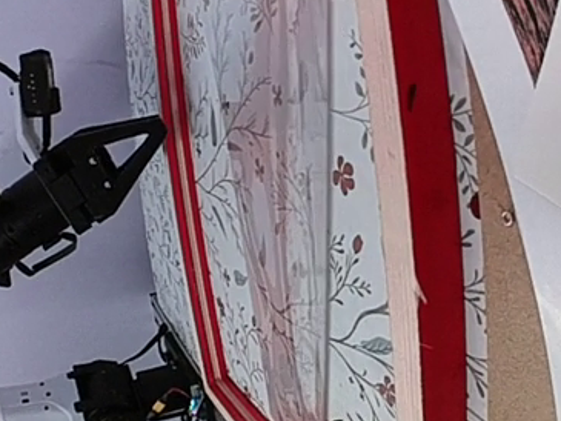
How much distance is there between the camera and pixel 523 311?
0.435 ft

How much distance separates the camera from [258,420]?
1.285 feet

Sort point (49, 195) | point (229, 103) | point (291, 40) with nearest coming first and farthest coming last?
point (291, 40), point (229, 103), point (49, 195)

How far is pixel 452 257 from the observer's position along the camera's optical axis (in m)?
0.157

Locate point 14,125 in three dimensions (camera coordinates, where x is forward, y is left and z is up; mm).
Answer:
(695, 391, 119)

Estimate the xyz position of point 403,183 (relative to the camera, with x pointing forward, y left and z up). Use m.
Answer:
(0.149, -0.036, 0.008)

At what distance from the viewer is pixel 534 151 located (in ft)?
0.392

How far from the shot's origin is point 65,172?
36.9cm

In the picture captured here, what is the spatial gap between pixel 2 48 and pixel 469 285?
2.417 feet

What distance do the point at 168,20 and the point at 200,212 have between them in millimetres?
170

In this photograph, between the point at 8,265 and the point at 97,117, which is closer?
the point at 8,265

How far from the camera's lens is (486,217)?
0.459 ft

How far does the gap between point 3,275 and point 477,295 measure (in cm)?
39.5

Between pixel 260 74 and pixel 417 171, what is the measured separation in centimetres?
15.3

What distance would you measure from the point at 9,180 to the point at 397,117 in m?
0.711

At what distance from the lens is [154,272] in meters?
0.753

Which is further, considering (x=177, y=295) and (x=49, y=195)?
(x=177, y=295)

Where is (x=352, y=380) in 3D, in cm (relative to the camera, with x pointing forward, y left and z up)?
(24.4, -3.4, -8.3)

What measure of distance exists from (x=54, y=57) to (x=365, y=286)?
662 millimetres

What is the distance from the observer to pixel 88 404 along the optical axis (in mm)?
568

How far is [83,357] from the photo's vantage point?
2.646 feet

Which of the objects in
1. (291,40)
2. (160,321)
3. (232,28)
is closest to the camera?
(291,40)
